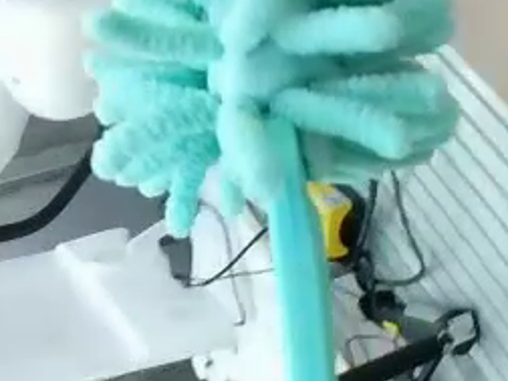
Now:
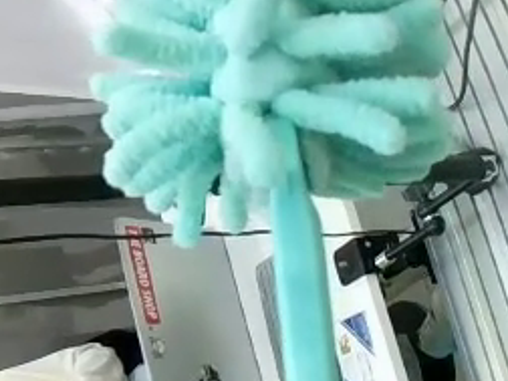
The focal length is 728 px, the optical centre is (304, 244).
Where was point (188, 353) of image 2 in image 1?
out of view
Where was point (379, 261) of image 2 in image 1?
out of view
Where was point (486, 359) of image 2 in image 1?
out of view
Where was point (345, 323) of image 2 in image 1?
out of view
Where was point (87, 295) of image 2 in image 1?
out of view
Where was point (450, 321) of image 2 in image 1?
out of view
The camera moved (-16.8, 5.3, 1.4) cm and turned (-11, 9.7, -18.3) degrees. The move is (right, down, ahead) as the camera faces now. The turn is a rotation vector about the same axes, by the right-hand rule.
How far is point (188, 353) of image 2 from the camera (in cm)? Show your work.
In image 1: out of view, so can't triangulate
Depth ≈ 100.3 cm
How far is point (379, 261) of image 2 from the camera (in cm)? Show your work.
In image 1: out of view, so can't triangulate
Depth ≈ 84.1 cm
